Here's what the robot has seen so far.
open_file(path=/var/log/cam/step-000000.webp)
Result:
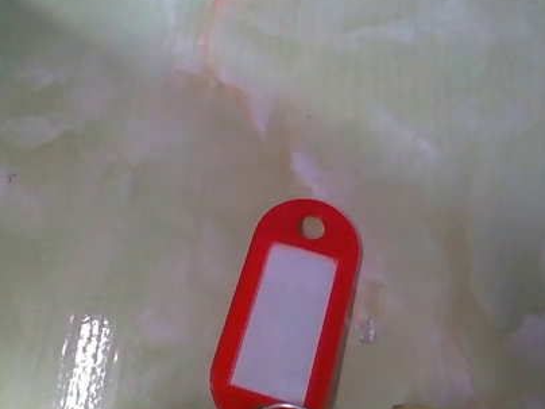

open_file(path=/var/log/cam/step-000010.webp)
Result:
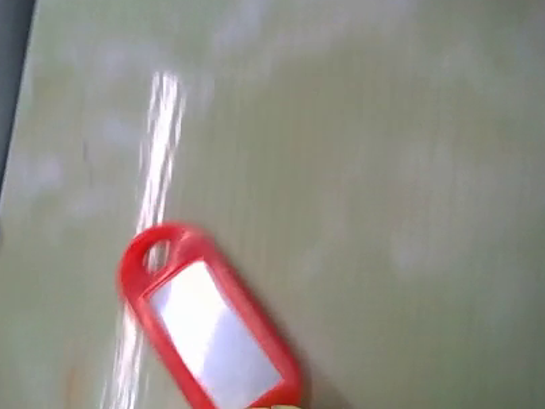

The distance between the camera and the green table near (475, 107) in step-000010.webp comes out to 108 mm.
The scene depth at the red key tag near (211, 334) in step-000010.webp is 105 mm.
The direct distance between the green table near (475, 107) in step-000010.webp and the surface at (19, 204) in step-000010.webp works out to 100 mm.
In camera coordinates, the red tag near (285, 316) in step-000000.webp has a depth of 100 mm.
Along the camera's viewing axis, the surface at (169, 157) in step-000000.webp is 120 mm out.
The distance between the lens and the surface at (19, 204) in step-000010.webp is 116 mm.
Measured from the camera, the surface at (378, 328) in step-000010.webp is 103 mm away.
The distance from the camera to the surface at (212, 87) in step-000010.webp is 115 mm.
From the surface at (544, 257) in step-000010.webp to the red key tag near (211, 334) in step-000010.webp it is 67 mm.
